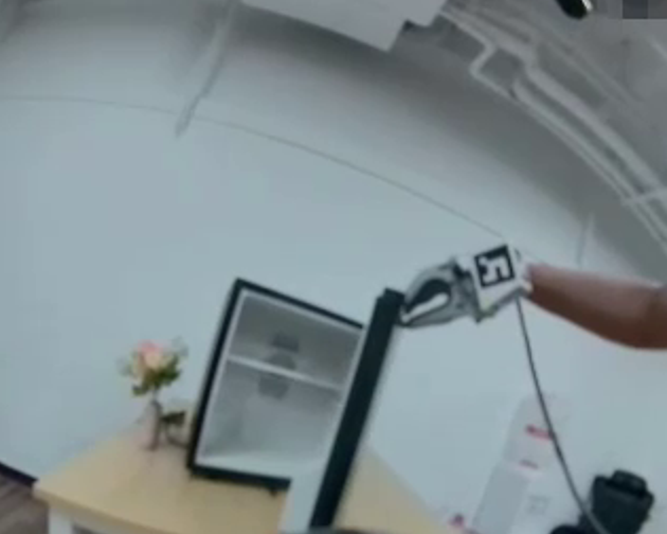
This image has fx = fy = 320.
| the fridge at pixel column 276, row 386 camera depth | 0.80 m |
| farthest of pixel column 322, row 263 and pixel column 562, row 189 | pixel column 562, row 189 |
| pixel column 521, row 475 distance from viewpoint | 1.40 m |
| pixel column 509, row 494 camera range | 1.39 m |
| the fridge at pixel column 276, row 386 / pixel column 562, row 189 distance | 2.50 m |
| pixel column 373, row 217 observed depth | 1.74 m |
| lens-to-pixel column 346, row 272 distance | 1.64 m |
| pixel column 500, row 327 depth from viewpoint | 1.80 m |
